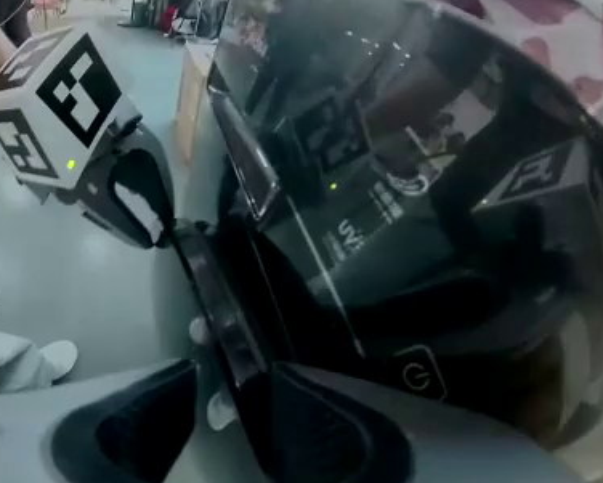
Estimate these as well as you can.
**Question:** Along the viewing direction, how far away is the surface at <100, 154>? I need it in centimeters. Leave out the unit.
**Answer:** 14.4

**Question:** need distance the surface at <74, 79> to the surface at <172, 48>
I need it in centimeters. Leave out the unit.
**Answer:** 311.3

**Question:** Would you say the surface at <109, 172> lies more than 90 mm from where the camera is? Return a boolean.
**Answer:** true

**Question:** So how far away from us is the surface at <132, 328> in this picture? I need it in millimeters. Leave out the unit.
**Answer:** 625

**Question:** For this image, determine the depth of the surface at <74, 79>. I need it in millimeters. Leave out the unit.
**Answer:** 84

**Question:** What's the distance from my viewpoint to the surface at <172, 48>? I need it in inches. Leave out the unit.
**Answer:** 80.4

